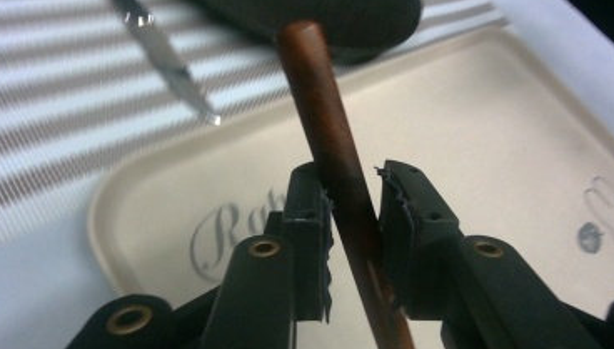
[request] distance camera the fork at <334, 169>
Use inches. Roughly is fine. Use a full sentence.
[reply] The distance from the camera to the fork at <334, 169> is 4 inches.
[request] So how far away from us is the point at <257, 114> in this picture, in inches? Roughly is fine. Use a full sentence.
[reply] The depth of the point at <257, 114> is 8 inches.
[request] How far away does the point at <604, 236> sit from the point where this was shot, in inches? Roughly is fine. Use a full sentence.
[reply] In camera coordinates, the point at <604, 236> has a depth of 10 inches.
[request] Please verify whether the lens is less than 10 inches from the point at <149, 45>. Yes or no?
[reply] Yes
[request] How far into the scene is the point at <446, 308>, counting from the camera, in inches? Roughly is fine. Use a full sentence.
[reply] The image puts the point at <446, 308> at a depth of 3 inches.
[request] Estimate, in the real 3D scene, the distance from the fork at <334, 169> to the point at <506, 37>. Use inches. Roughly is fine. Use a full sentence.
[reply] Taking depth into account, the fork at <334, 169> and the point at <506, 37> are 13 inches apart.
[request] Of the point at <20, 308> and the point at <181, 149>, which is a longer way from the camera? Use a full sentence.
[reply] Of the point at <20, 308> and the point at <181, 149>, the more remote from the camera is the point at <181, 149>.
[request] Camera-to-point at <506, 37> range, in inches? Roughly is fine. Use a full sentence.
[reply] The camera is separated from the point at <506, 37> by 13 inches.
